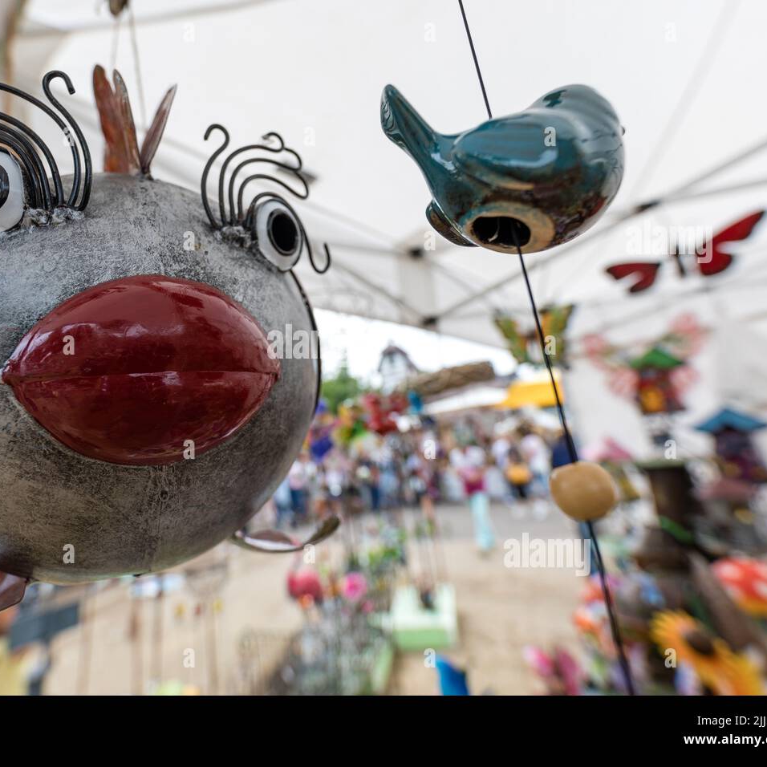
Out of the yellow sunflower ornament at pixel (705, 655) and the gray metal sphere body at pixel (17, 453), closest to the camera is the gray metal sphere body.
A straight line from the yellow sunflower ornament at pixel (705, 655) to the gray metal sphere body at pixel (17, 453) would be 1187 millimetres long.
